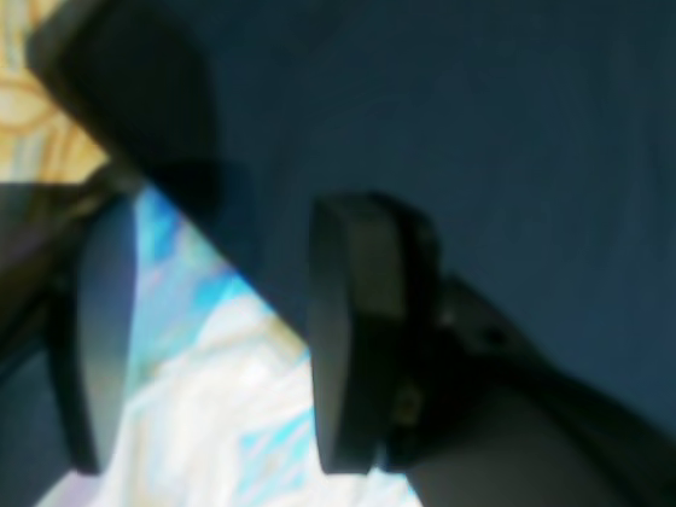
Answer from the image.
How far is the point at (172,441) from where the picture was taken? about 13.3 centimeters
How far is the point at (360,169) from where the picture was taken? about 13.8 centimeters
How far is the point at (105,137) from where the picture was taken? about 10.4 centimeters
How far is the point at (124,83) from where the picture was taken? about 10.3 centimeters
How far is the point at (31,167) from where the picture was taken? about 9.6 centimeters
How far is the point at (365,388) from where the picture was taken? about 8.8 centimeters
